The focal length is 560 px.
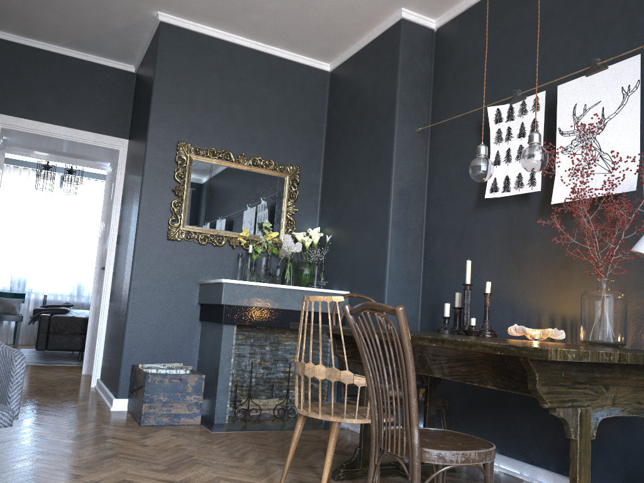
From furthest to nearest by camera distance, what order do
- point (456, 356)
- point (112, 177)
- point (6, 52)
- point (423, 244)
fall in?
point (112, 177), point (6, 52), point (423, 244), point (456, 356)

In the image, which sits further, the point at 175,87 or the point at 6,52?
the point at 6,52

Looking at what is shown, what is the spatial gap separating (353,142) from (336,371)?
263 cm

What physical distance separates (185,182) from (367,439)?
8.11ft

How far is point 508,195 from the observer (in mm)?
3170

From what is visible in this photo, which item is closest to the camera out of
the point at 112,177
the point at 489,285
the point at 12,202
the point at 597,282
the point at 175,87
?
the point at 597,282

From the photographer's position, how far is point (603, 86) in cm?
270

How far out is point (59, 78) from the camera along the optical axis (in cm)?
502

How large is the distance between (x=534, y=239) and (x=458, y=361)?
1.32 meters

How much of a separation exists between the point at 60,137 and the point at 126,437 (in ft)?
9.85

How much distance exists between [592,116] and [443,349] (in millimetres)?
1478

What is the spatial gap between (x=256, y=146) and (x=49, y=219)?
19.1 feet

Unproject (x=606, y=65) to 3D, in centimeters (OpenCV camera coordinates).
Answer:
(138, -90, 270)

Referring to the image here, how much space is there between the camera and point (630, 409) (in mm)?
1816

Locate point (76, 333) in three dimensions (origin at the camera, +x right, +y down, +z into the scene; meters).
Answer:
(-2.91, 0.99, 6.61)

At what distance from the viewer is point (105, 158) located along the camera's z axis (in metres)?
5.77

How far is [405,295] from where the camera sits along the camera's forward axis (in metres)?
3.86

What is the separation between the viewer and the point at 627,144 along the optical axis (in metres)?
2.55

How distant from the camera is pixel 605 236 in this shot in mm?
2700

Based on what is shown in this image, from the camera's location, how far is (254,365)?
4431 mm

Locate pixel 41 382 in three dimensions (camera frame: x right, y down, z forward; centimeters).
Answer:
(-251, 118, 499)

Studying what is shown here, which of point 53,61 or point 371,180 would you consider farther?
point 53,61

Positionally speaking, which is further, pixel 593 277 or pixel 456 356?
pixel 593 277
